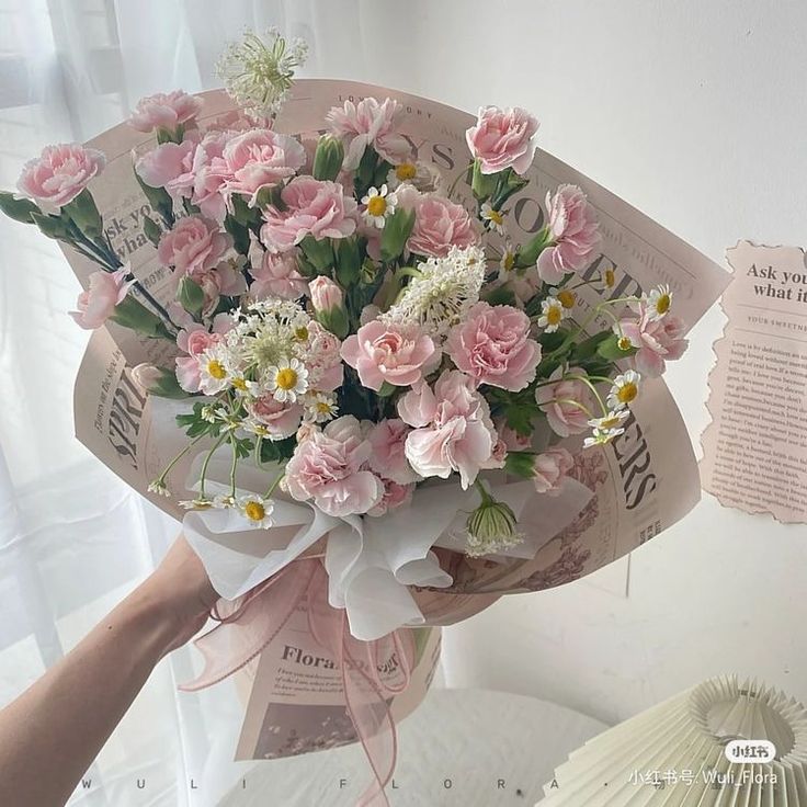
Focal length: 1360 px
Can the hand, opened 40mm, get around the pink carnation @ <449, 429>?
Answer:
no
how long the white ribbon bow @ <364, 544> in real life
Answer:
My estimate is 243mm.
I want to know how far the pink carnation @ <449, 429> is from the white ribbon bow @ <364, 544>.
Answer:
approx 137mm
